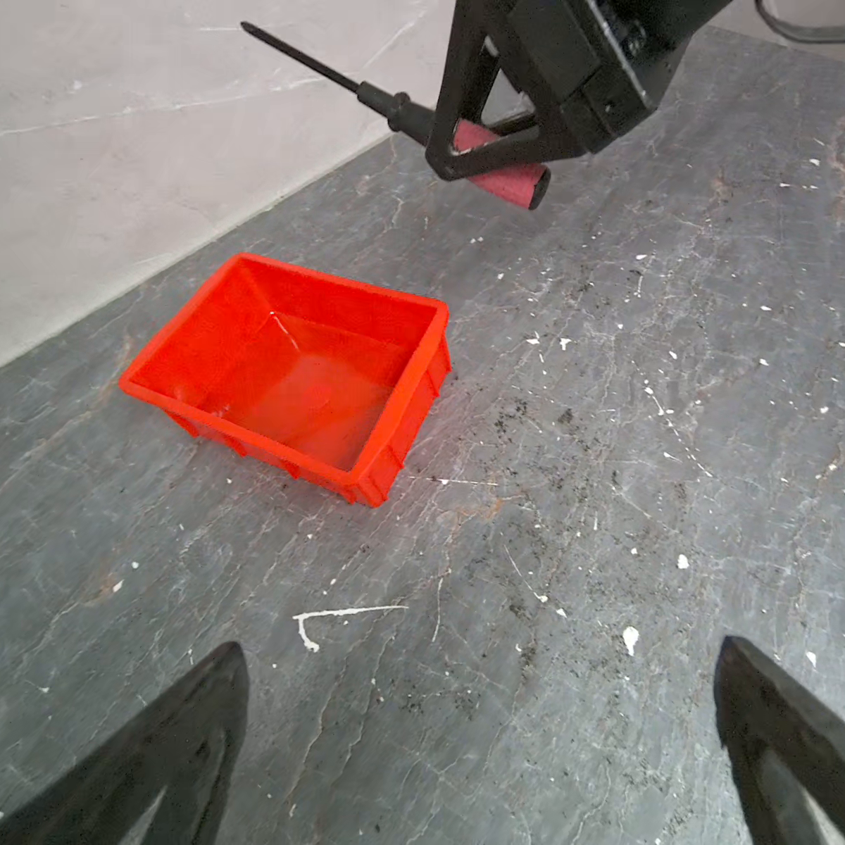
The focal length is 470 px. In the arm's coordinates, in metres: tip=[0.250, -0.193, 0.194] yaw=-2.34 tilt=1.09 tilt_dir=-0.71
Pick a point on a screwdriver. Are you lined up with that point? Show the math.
Screwdriver: at (517, 183)
Spot straight below the gripper: (523, 735)
Offset right in the image ≈ 0.019 m
Offset up in the image ≈ 0.196 m
Image right, in the arm's axes = (cos(yaw), sin(yaw)) = (cos(-2.34), sin(-2.34)) = (-0.696, -0.718)
Image up, in the arm's axes = (-sin(yaw), cos(yaw)) = (0.718, -0.696)
Move = offset right × image right + offset up × image up = 0.019 × (-0.696, -0.718) + 0.196 × (0.718, -0.696) = (0.128, -0.150) m
New position = tip + move = (0.250, -0.193) + (0.128, -0.150) = (0.378, -0.343) m
Distance to move = √(0.128² + (-0.150)²) = 0.197 m
Lined up (within 0.02 m)? 0.197 ≥ 0.02, so no
